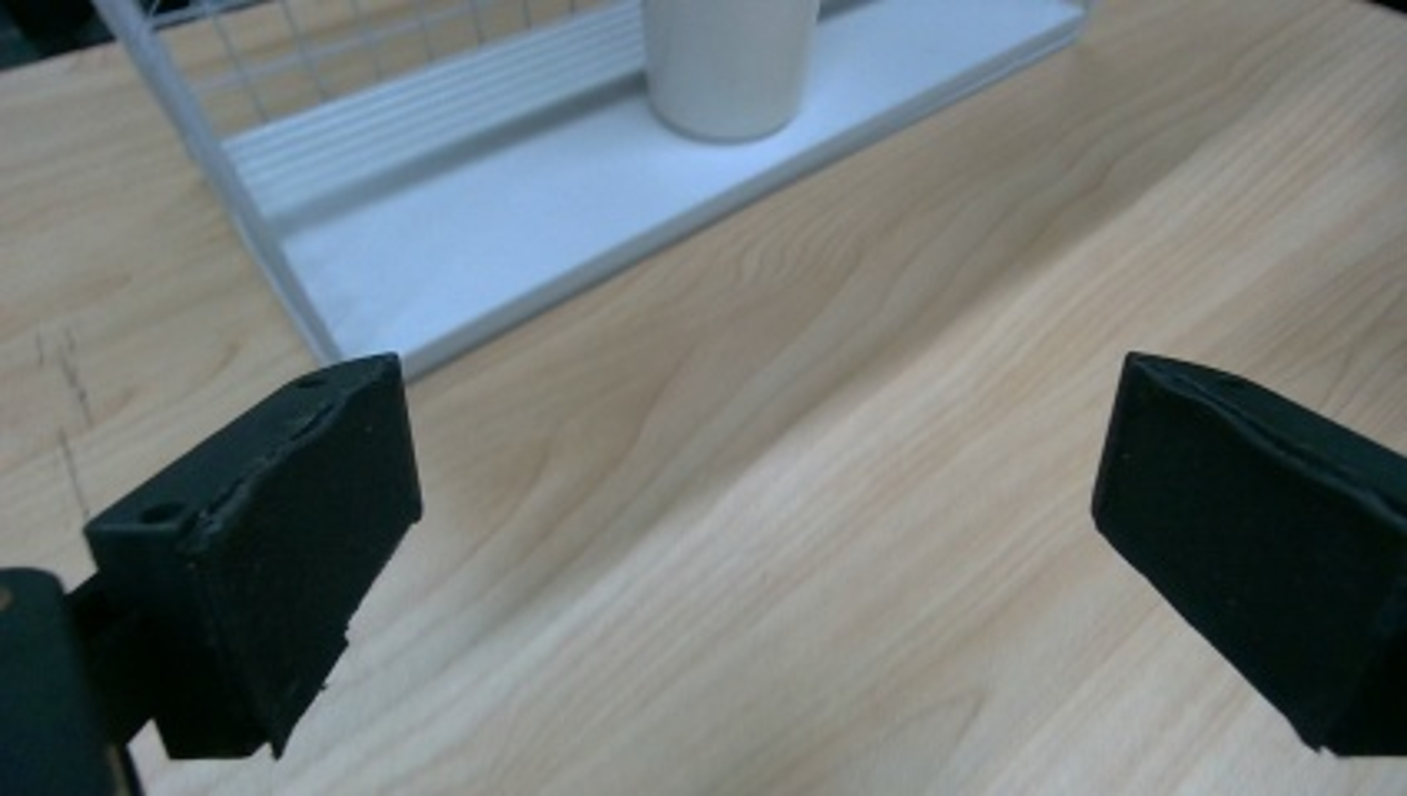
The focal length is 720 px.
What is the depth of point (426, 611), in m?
0.190
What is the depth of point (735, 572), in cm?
19.9
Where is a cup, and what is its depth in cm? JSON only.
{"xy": [725, 44], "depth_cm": 25.3}
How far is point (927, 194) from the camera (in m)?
0.302
